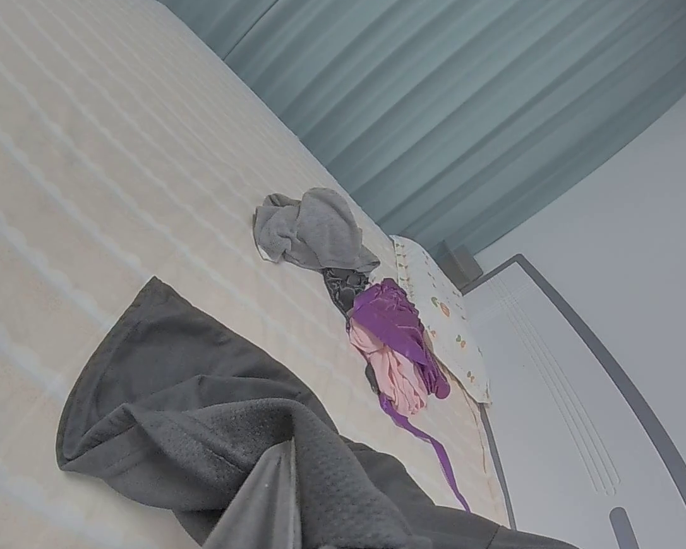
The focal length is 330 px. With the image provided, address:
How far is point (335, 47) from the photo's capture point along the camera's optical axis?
4.622 feet

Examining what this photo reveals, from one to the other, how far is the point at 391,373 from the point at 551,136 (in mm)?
1648

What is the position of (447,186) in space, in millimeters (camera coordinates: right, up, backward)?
(556, 462, -1685)

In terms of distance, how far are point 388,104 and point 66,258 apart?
1600mm

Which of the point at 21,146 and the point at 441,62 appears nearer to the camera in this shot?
the point at 21,146

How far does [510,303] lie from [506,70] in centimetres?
112.2

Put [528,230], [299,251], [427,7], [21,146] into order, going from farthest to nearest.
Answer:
[528,230]
[427,7]
[299,251]
[21,146]

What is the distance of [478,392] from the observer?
0.988m

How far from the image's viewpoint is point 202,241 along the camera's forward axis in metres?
0.414

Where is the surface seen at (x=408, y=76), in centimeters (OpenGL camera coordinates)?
(33.4, 95.8, -145.1)

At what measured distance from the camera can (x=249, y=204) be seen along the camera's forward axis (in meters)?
0.583

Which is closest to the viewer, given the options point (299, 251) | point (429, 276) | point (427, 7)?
point (299, 251)

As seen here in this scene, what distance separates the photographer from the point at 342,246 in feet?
2.095

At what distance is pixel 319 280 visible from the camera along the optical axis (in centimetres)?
64.4

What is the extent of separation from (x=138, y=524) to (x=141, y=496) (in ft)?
0.201

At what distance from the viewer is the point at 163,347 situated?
0.259 meters

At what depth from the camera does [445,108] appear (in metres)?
1.504

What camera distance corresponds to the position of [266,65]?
1457mm

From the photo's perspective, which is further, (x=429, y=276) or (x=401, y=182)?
(x=401, y=182)

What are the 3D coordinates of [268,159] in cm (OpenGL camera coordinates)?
(-19.4, 31.0, -83.7)

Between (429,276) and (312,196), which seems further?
(429,276)

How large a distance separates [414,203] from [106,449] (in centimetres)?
174.5

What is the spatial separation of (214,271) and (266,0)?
1639mm
